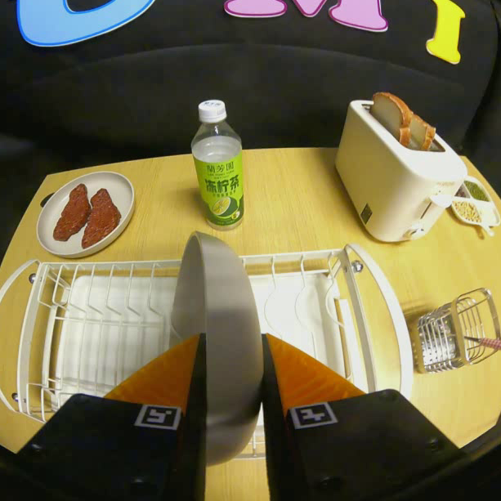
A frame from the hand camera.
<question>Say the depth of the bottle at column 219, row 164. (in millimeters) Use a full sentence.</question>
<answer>Seen from the camera, the bottle at column 219, row 164 lies at a depth of 293 millimeters.</answer>
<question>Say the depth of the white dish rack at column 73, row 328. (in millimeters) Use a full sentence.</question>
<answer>Seen from the camera, the white dish rack at column 73, row 328 lies at a depth of 295 millimeters.</answer>
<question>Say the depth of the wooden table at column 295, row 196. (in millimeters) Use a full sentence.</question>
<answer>Seen from the camera, the wooden table at column 295, row 196 lies at a depth of 444 millimeters.</answer>
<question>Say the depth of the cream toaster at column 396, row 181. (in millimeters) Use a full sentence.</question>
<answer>Seen from the camera, the cream toaster at column 396, row 181 lies at a depth of 287 millimeters.</answer>
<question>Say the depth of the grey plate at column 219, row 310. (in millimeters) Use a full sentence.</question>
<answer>Seen from the camera, the grey plate at column 219, row 310 lies at a depth of 117 millimeters.</answer>
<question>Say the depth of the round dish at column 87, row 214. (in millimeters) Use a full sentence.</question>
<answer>Seen from the camera, the round dish at column 87, row 214 lies at a depth of 410 millimeters.</answer>
